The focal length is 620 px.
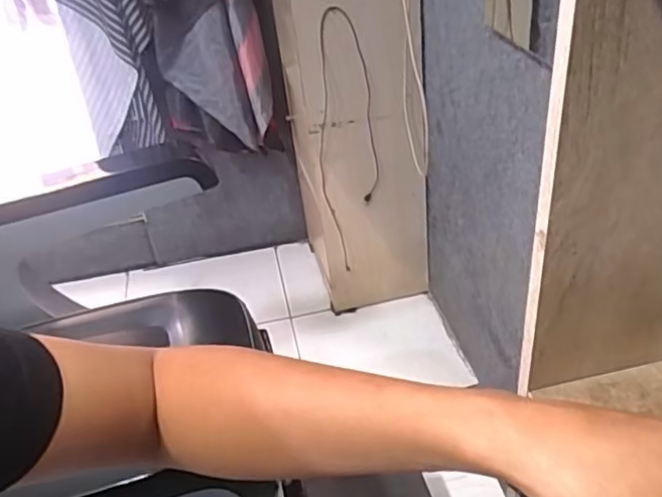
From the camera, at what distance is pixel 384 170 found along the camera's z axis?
160.4 centimetres

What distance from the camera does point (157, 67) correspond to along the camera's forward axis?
5.091 feet

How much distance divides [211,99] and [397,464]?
4.761 feet

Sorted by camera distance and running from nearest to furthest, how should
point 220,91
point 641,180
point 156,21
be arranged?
point 641,180, point 156,21, point 220,91

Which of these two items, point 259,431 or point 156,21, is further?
point 156,21

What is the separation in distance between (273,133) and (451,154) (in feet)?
1.984

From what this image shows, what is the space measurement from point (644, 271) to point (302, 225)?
1707mm

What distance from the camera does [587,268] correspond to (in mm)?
345

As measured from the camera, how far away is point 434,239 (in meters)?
1.668

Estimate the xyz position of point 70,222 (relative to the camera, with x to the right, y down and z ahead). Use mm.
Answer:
(-396, -39, 967)

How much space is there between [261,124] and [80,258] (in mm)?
768

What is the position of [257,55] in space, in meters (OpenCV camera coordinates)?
(-0.194, -0.513, 1.683)

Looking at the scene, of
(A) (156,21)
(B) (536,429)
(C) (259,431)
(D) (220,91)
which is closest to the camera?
(B) (536,429)

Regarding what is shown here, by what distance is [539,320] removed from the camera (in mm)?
359

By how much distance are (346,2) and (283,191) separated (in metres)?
0.690

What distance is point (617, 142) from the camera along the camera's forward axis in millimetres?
296

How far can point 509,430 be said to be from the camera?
0.277 metres

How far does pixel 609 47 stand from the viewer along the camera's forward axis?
271mm

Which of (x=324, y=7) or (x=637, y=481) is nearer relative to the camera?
(x=637, y=481)

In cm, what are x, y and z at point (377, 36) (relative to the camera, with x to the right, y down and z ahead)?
(11.0, -49.2, 145.7)

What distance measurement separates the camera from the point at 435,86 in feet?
4.534

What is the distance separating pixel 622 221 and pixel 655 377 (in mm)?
128
